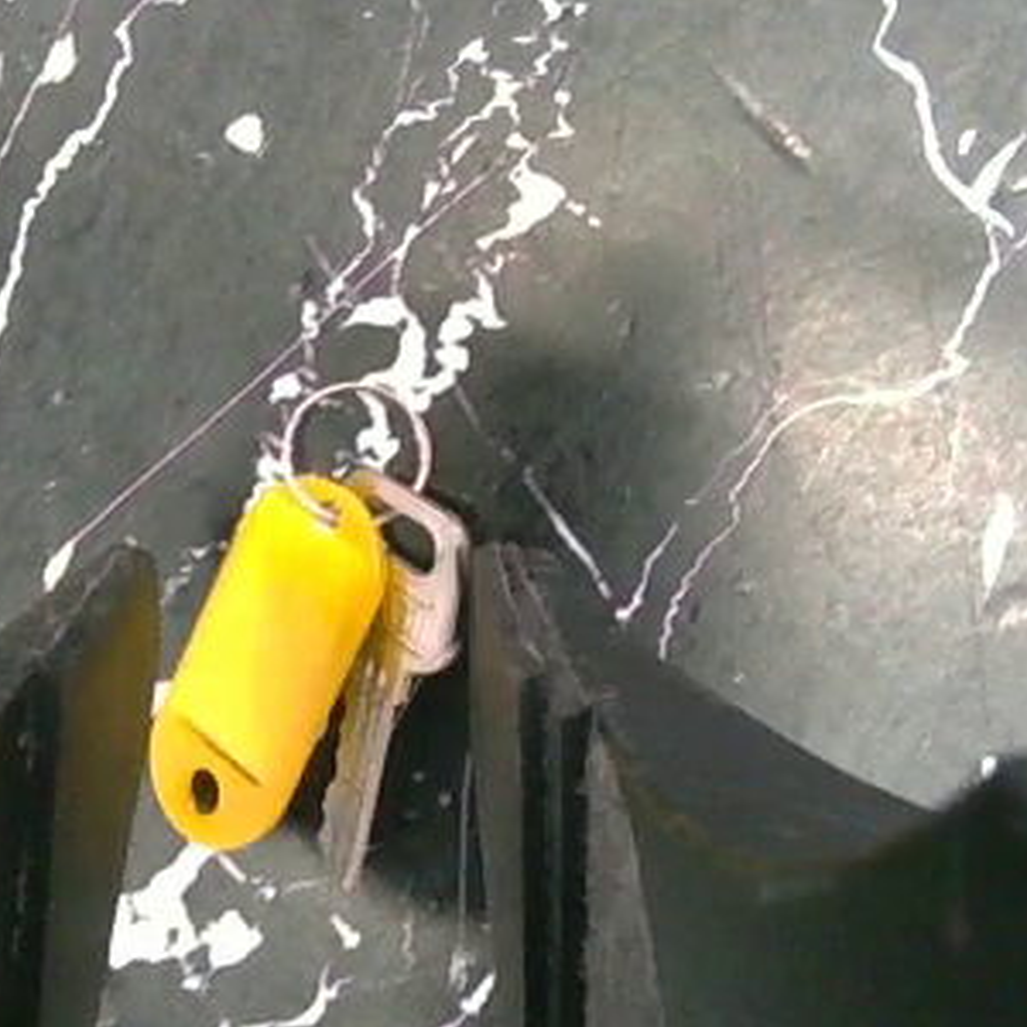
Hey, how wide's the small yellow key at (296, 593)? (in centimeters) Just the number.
2.0
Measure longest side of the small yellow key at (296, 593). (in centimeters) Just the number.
4.9
